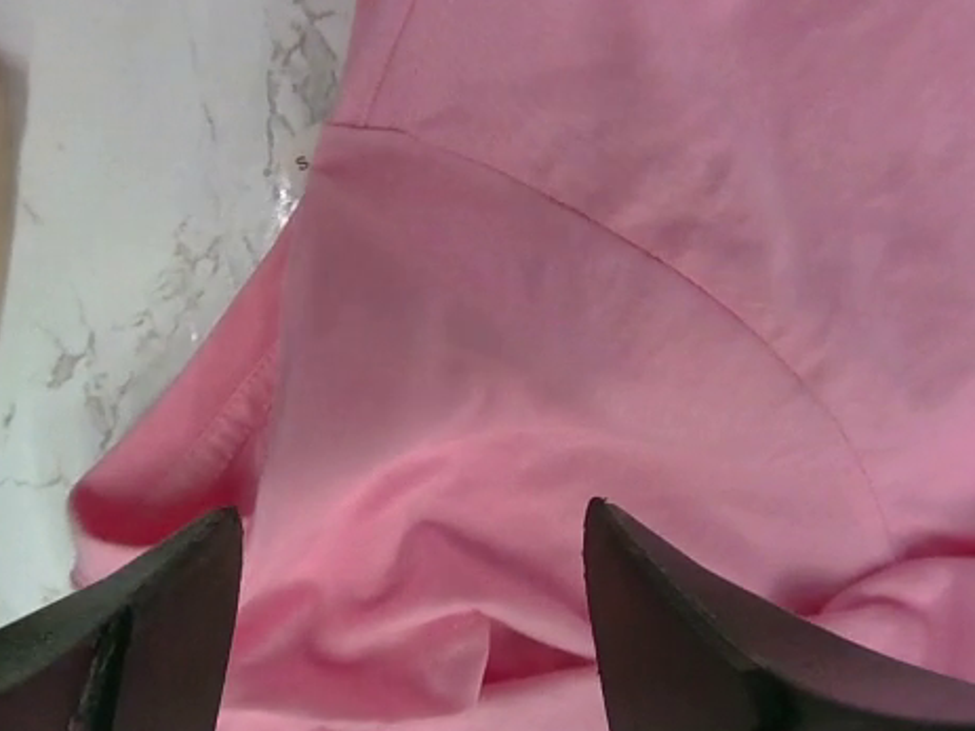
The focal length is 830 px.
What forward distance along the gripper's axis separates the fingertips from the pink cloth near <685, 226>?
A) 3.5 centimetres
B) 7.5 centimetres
B
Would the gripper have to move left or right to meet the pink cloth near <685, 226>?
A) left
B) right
B
